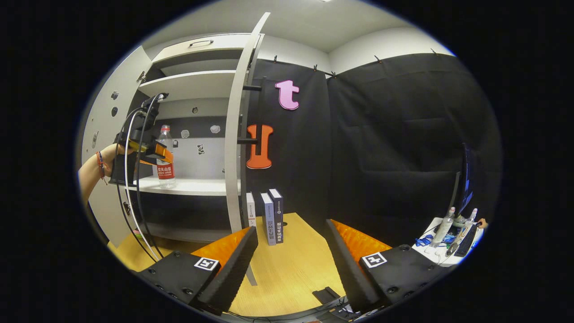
The wooden table at (291, 268): how much farther than the bottle at (166, 170) in m?
0.100
How far off is the spot at pixel (312, 272) from the bottle at (166, 170) in m?
0.695
Depth reading at the spot at pixel (254, 127) in m?
0.913
